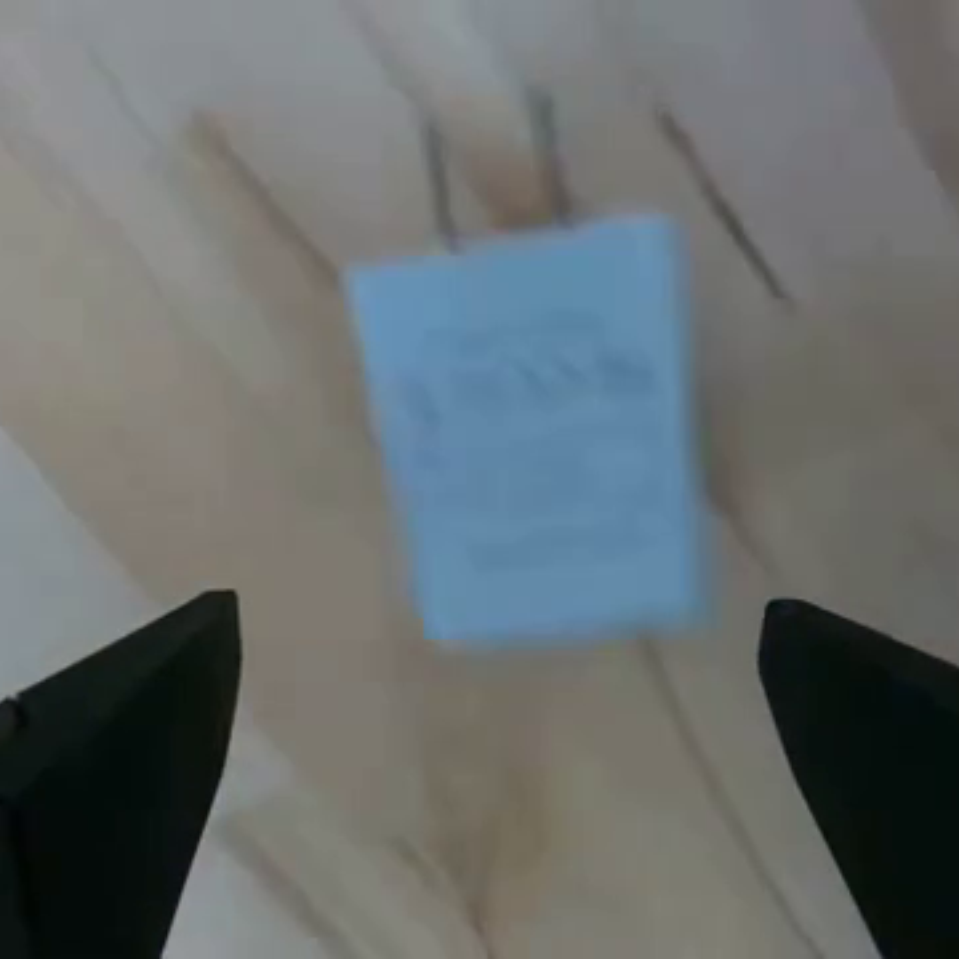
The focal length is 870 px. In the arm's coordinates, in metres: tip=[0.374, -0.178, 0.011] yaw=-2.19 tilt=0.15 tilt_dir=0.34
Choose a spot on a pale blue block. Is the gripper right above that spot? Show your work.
Pale blue block: at (544, 424)
Going straight down, the gripper lands at: (508, 632)
Gap right in the picture ≈ 0.004 m
Gap up in the picture ≈ 0.027 m
Picture right, in the arm's axes = (cos(yaw), sin(yaw)) = (cos(-2.19), sin(-2.19)) = (-0.580, -0.814)
Picture up, in the arm's axes = (-sin(yaw), cos(yaw)) = (0.814, -0.580)
Move = gap right × picture right + gap up × picture up = 0.004 × (-0.580, -0.814) + 0.027 × (0.814, -0.580) = (0.020, -0.019) m
Target = tip + move = (0.374, -0.178) + (0.020, -0.019) = (0.394, -0.197) m
Length of the move = √(0.020² + (-0.019)²) = 0.028 m
Lined up (within 0.02 m)? 0.028 ≥ 0.02, so no
